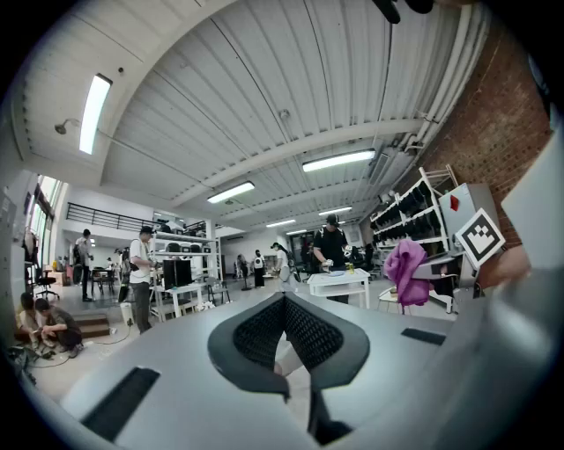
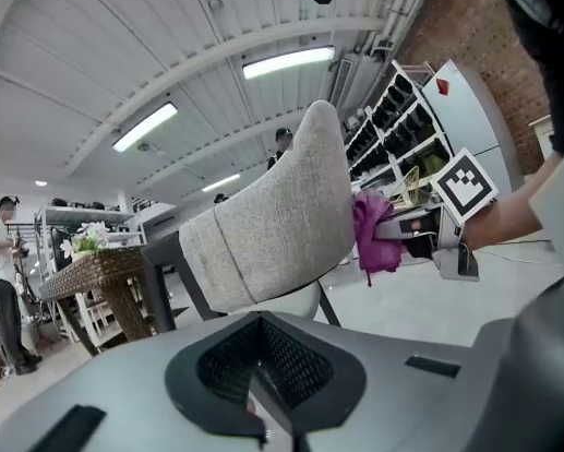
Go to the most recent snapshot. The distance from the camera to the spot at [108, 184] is 2.5 meters.
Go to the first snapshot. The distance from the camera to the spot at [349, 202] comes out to 4.9 meters.
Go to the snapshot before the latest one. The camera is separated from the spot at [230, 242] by 5.8 meters.
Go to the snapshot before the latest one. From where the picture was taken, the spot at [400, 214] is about 2.1 meters away.
